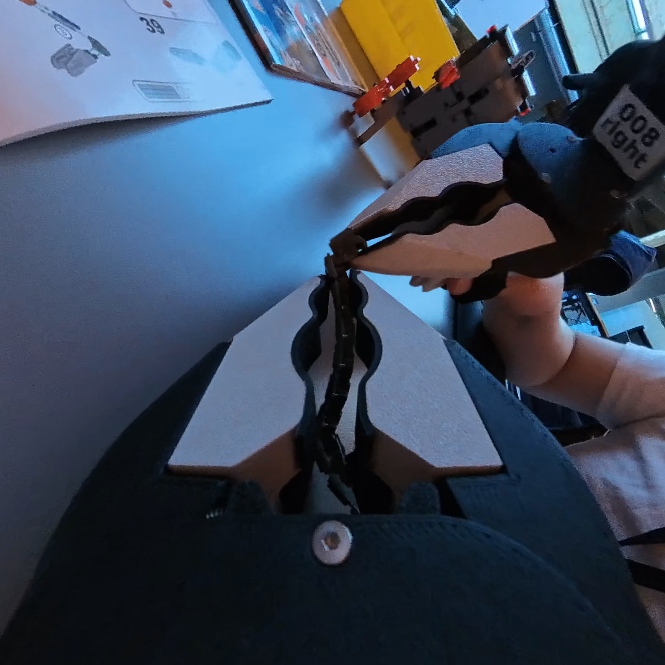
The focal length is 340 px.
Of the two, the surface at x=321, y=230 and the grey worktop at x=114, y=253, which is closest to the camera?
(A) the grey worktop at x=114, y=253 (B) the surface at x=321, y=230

(A) the grey worktop at x=114, y=253

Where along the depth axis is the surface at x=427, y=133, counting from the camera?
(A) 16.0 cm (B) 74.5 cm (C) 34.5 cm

(C) 34.5 cm

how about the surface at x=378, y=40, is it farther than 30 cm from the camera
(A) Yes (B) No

(A) Yes

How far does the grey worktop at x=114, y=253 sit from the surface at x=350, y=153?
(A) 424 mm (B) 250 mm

(B) 250 mm

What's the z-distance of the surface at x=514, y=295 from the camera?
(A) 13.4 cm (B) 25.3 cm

(B) 25.3 cm

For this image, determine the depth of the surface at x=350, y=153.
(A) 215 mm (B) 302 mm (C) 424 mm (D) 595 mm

(B) 302 mm

